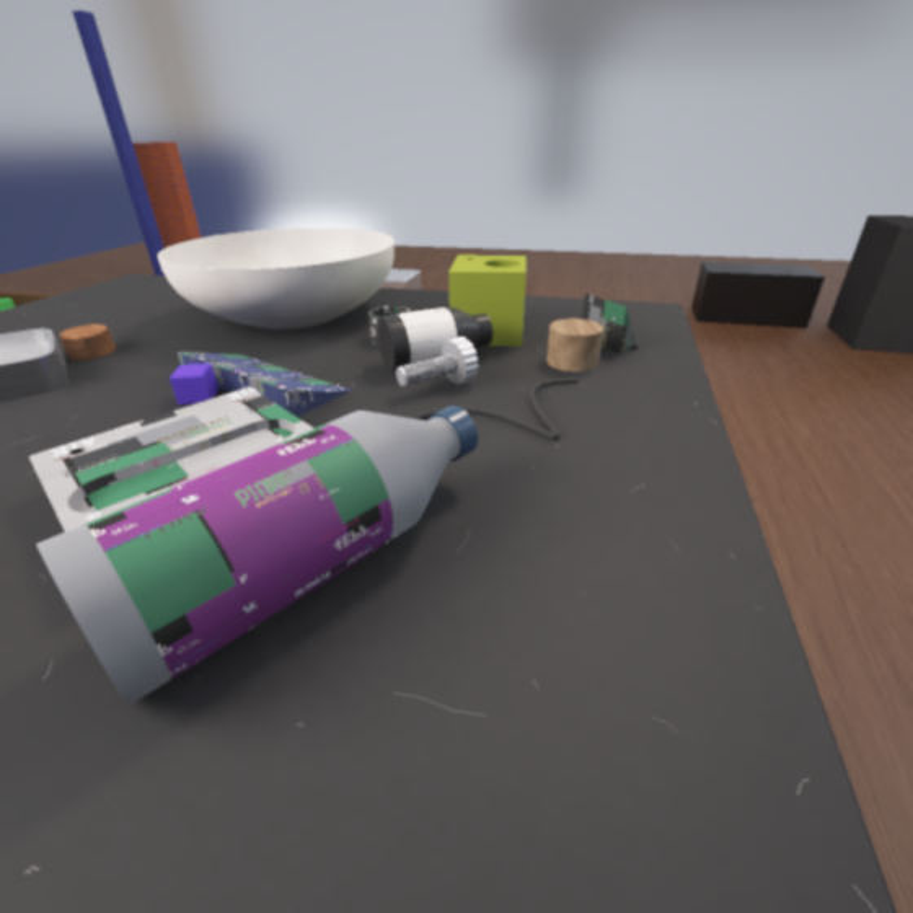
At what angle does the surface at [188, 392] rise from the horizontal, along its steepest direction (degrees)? 90
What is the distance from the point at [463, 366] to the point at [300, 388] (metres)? 0.132
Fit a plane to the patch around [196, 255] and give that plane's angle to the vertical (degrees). 10
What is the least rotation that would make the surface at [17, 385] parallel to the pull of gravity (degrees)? 0
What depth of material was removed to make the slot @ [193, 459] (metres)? 0.007
